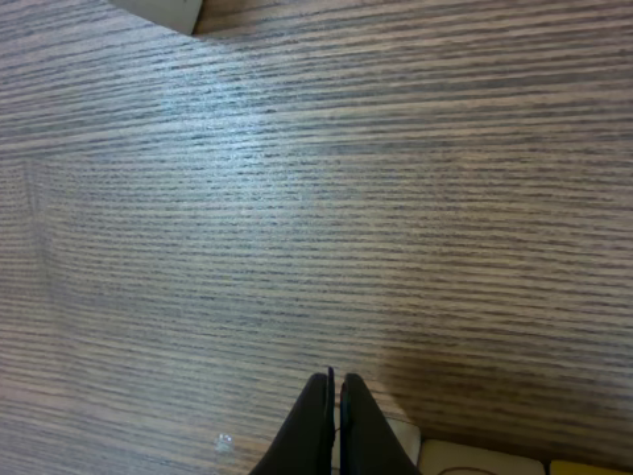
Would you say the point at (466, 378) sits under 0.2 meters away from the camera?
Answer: yep
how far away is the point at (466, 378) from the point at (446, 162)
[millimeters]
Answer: around 54 millimeters
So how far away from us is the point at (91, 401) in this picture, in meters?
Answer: around 0.155 meters
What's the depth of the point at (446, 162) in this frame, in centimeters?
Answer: around 9.8 centimeters
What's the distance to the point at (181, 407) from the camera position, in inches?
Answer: around 5.5 inches
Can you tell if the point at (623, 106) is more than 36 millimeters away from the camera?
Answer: yep
